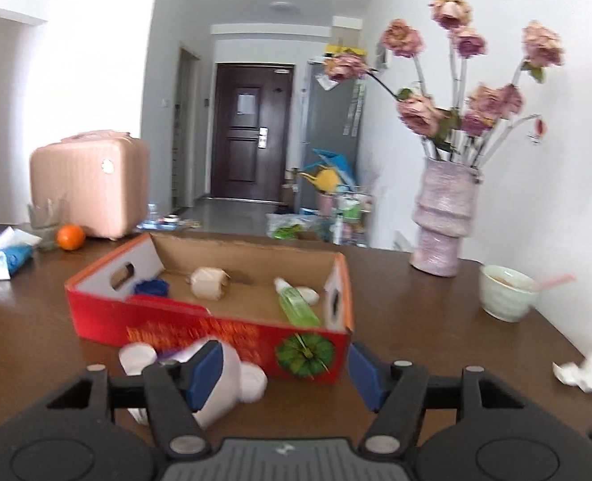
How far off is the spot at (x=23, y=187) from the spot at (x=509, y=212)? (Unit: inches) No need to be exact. 160 in.
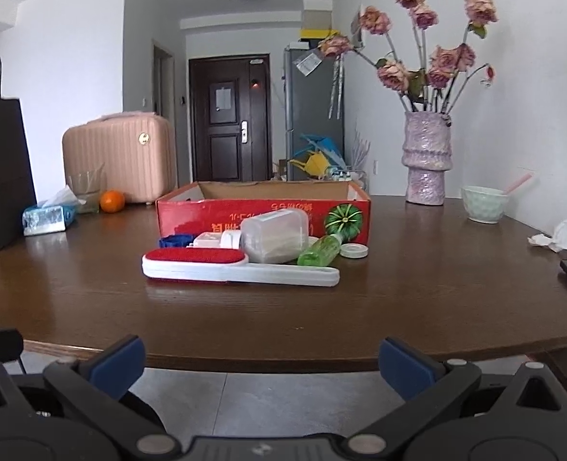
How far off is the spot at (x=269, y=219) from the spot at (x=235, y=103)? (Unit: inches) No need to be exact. 193 in.
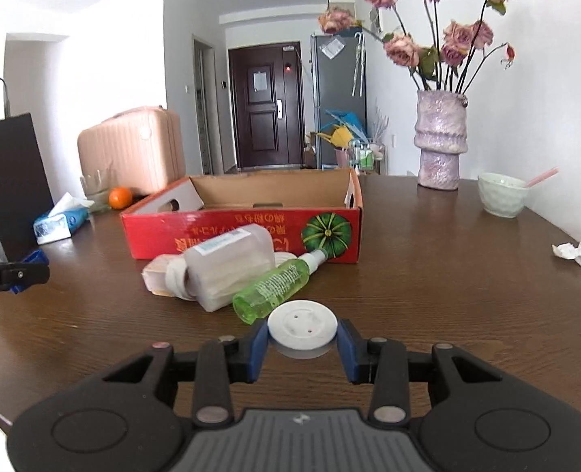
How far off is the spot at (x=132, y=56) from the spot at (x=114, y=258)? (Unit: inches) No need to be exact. 120 in.
